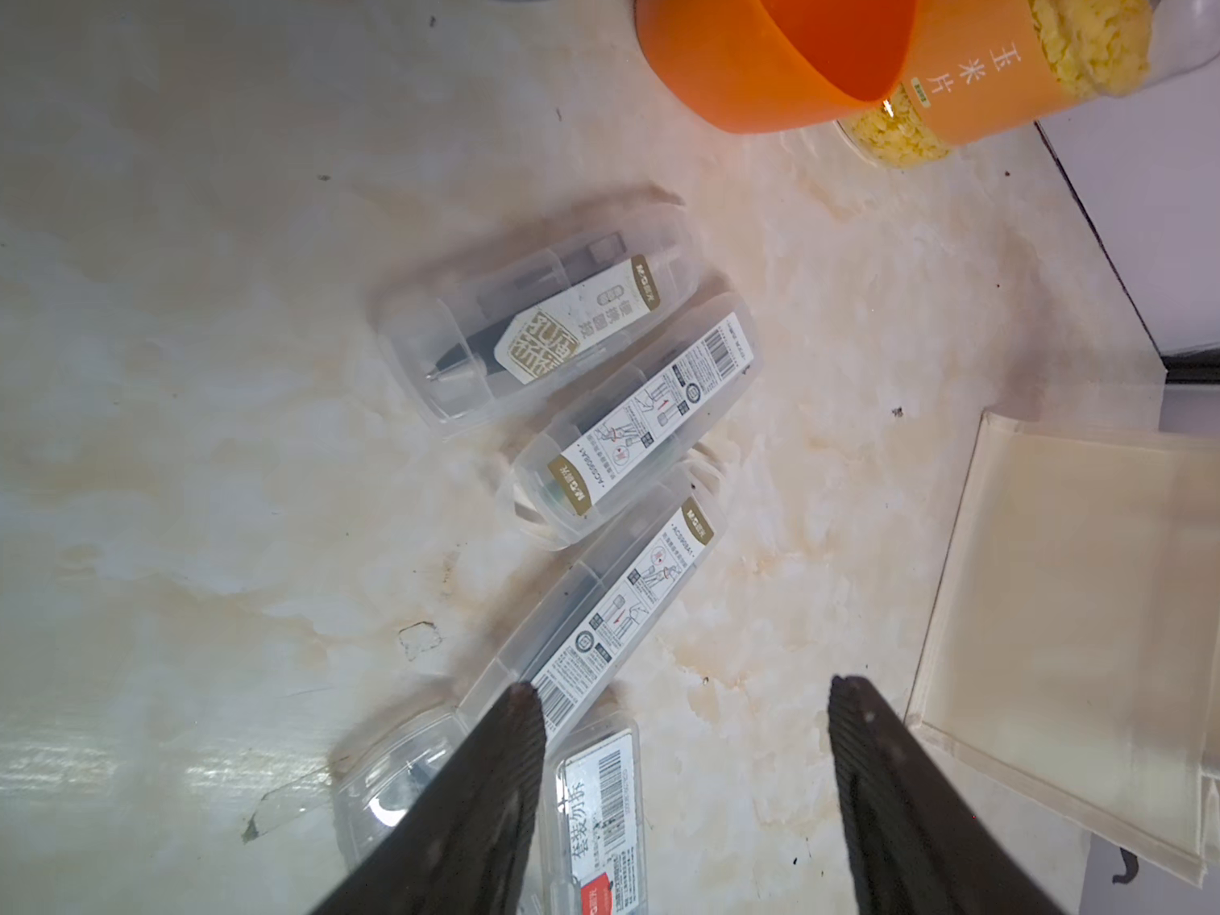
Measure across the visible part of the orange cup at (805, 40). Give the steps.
Actual size ≈ 11.6 cm
Opposite edges: (639, 40), (910, 40)
Size in pixels = 910 − 639 = 271 px
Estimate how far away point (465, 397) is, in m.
0.18
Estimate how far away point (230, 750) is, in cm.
16.6
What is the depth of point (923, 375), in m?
0.38
